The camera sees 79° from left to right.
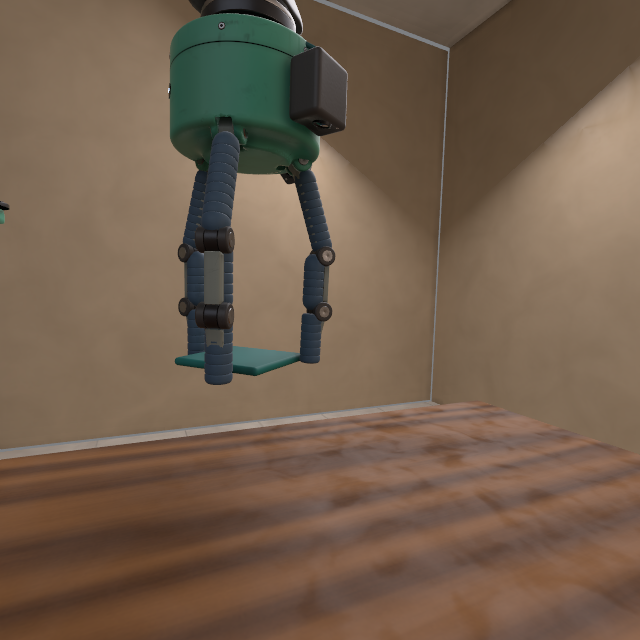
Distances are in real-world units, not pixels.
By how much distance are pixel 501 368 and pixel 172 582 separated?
2.929 meters

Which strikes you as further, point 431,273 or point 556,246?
point 431,273

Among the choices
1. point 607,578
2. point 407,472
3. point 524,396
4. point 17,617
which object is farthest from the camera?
point 524,396

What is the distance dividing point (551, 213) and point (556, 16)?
3.978 ft

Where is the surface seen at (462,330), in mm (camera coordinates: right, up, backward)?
(1145, -84, -3092)

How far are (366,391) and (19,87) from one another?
2.939 meters

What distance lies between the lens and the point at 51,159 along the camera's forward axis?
7.103ft

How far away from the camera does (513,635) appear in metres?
0.156

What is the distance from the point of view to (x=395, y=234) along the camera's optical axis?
3.175 meters

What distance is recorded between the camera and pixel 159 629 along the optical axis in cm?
15.4

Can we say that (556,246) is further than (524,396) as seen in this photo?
No

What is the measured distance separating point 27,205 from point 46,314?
61.0 centimetres

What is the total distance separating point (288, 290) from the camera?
2.820m

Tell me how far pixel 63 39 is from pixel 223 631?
9.706ft

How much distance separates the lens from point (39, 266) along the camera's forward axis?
2.180 meters

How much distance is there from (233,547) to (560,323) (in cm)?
265.1

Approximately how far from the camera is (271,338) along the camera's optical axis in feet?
9.164

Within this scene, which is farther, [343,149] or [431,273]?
[431,273]

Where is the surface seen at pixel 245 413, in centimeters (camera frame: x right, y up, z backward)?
(-53.3, -66.9, -275.5)

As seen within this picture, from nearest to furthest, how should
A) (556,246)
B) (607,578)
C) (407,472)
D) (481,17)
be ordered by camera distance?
(607,578) → (407,472) → (556,246) → (481,17)

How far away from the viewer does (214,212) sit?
20.5 centimetres

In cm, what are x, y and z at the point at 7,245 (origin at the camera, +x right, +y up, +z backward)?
(-171.4, 40.9, -211.2)

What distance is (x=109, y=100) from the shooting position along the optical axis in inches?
88.96
